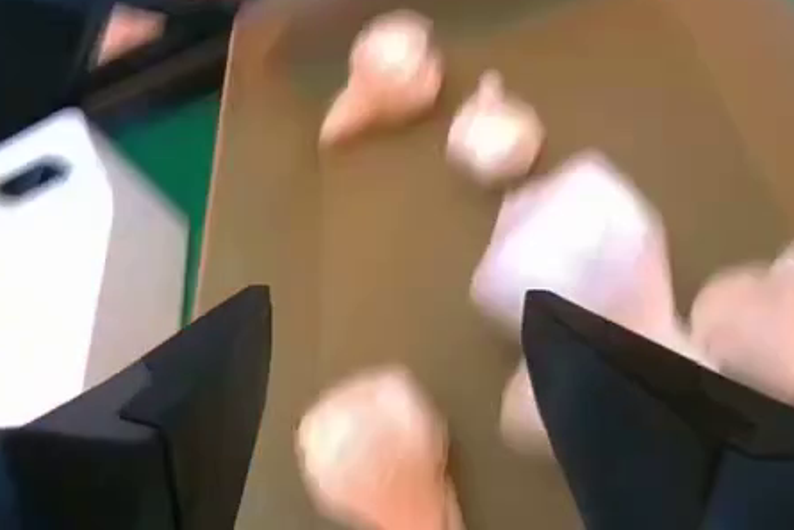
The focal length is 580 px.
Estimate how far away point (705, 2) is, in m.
0.230
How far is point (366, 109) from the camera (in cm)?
27.6
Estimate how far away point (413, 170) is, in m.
0.259
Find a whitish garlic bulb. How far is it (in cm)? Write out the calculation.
Location: (373, 429)
Opposite edges: (302, 468), (447, 444)
Apparent span = √((447 − 302)² + (468 − 444)²) = 147 px
Real span ≈ 4.6 cm
Depth = focal length × real span / apparent span = 580 × 4.6 / 147 = 18.1 cm
